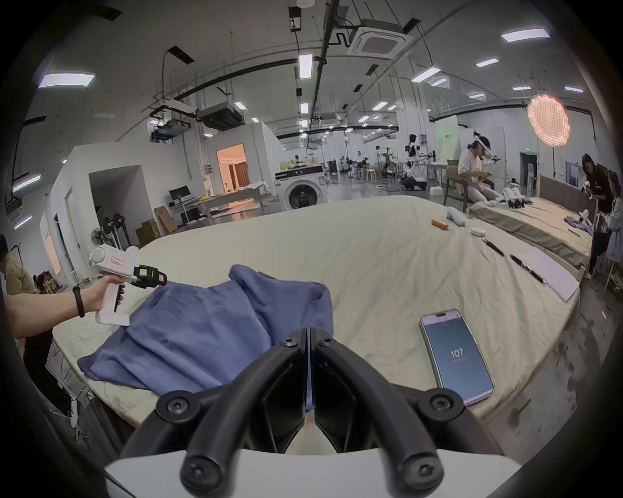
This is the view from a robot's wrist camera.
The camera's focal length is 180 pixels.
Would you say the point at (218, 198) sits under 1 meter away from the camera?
No.
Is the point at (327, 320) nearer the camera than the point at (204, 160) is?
Yes.
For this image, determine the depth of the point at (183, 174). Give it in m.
From the lens, the point at (183, 174) is about 5.40 meters away.
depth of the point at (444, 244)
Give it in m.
Looking through the camera, the point at (444, 244) is about 0.44 meters away.
